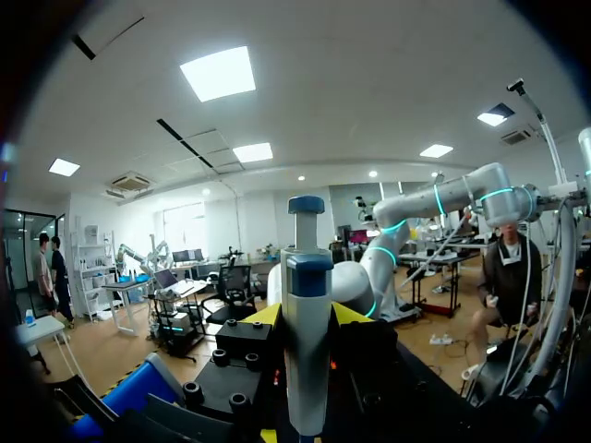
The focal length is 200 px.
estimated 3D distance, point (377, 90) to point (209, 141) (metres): 2.3
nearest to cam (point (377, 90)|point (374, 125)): point (377, 90)
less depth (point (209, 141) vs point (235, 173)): point (209, 141)
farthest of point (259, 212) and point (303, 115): point (259, 212)
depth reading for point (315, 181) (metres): 4.9
